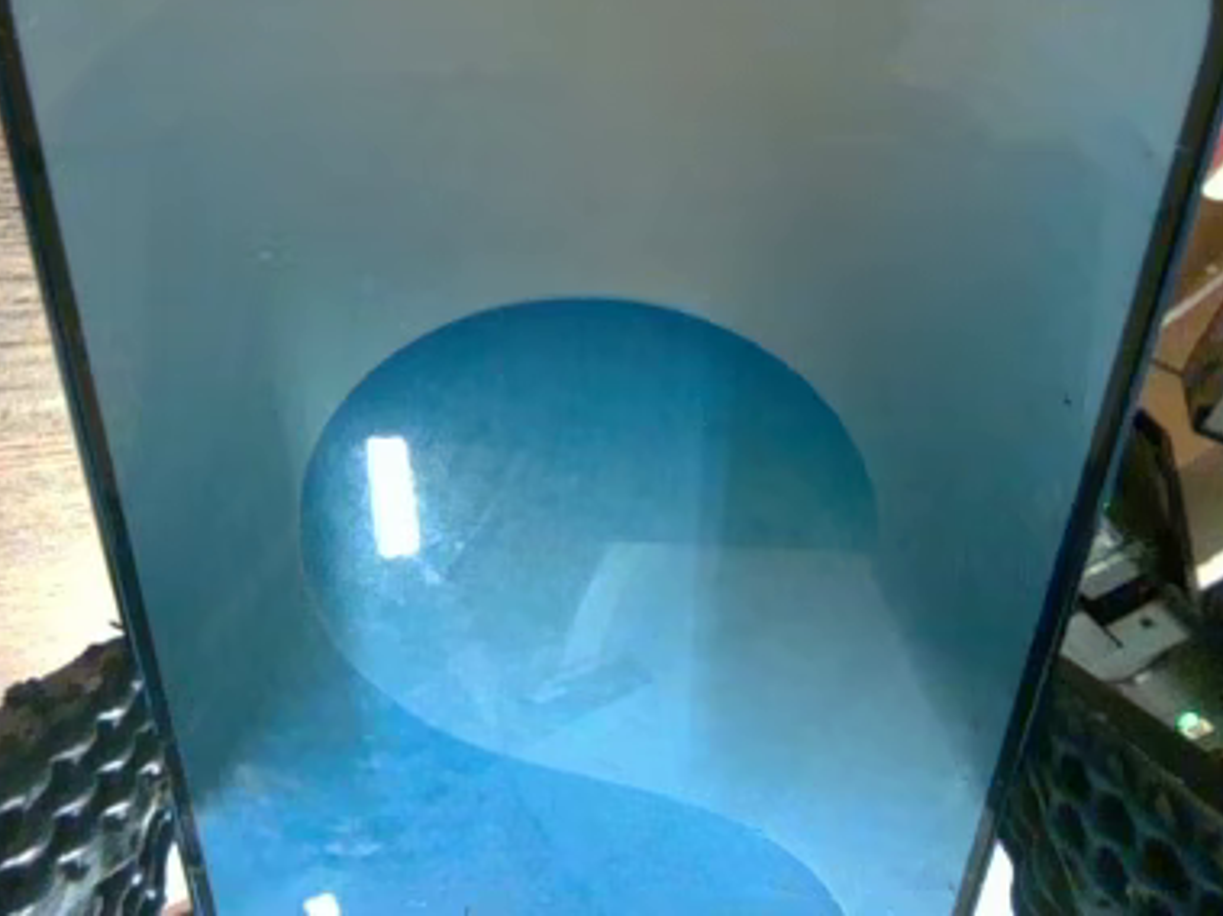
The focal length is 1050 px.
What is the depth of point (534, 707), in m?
0.08
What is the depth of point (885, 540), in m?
0.07
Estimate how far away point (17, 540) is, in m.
0.24
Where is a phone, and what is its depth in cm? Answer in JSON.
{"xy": [611, 175], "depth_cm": 5.9}
